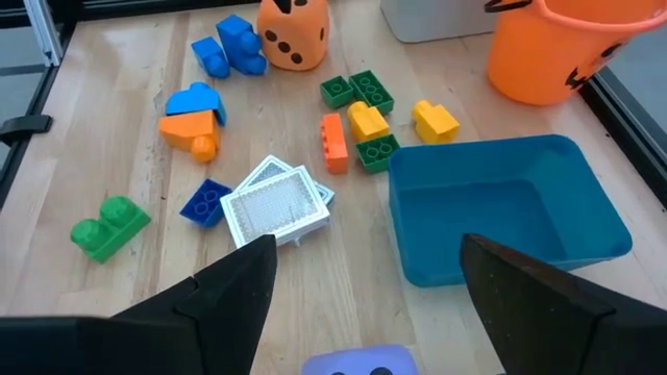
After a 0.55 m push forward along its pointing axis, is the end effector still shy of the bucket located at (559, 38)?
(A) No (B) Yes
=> A
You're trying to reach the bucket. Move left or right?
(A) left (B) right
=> B
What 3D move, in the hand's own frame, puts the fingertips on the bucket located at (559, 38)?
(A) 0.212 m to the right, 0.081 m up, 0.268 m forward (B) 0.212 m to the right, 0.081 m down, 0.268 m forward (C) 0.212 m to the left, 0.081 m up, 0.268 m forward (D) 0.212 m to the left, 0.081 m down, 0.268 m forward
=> A
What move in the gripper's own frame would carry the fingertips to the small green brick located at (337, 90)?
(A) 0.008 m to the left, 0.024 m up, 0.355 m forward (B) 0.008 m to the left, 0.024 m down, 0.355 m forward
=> A
